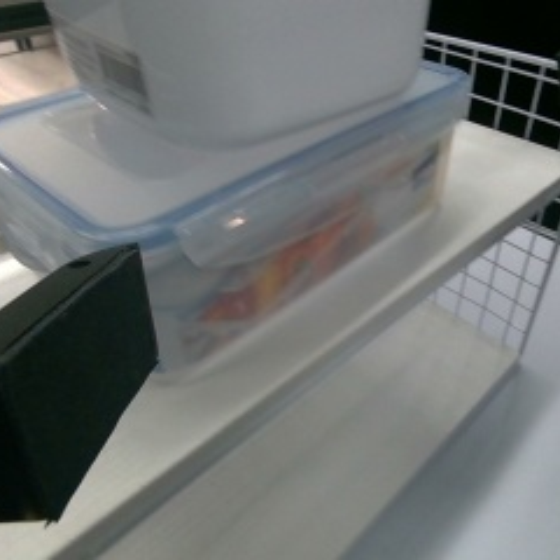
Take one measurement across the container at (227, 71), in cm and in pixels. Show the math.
Actual span ≈ 12.2 cm
Opposite edges: (75, 73), (414, 73)
Apparent span = 414 - 75 = 339 px
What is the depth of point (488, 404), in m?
0.422
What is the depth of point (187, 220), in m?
0.143
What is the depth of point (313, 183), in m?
0.177
